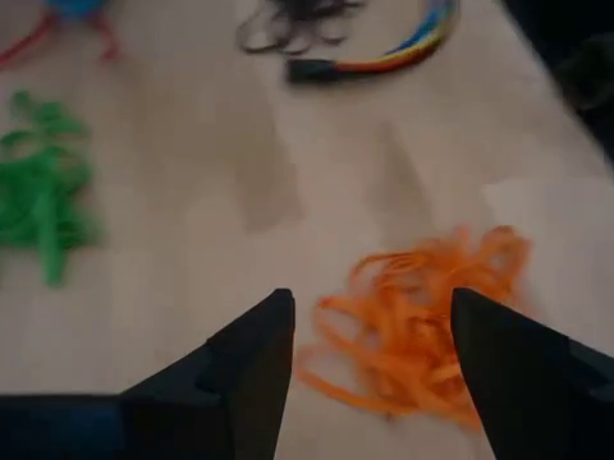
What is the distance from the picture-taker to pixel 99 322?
246mm

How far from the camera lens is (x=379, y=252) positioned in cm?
27.3

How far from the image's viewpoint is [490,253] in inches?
10.73

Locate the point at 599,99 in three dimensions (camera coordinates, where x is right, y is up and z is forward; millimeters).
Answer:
(231, 104, 308)

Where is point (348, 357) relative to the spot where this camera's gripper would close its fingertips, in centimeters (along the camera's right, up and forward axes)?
(0.6, -5.5, 13.4)

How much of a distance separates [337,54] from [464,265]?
8.05 inches

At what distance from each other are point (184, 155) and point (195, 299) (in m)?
0.104

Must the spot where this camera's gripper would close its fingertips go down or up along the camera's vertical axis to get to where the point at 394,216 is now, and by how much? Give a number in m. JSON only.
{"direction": "up", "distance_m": 0.029}

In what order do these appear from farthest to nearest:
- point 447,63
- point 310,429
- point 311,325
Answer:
1. point 447,63
2. point 311,325
3. point 310,429

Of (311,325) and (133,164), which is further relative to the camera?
(133,164)

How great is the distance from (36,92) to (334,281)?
252 mm

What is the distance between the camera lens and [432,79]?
340 mm

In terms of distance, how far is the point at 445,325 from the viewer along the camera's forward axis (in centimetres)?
24.1

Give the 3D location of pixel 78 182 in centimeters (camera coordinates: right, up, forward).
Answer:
(-14.7, 3.1, 27.9)

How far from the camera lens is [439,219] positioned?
0.286 metres

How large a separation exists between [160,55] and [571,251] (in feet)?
1.122

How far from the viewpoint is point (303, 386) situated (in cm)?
23.5

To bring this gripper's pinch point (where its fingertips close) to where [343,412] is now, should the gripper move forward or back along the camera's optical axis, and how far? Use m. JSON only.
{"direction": "forward", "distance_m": 0.123}

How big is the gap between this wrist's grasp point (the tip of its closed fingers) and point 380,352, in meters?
0.139

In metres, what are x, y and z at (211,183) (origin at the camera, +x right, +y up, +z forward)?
(-0.064, 0.032, 0.288)

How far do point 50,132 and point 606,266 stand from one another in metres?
0.400

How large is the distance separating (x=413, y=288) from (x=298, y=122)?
150mm

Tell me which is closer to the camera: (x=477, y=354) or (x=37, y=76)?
(x=477, y=354)

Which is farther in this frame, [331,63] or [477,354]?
[331,63]

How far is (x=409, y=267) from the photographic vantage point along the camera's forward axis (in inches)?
10.37

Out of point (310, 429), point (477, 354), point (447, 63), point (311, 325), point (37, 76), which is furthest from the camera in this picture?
point (447, 63)

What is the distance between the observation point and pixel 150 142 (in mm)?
298
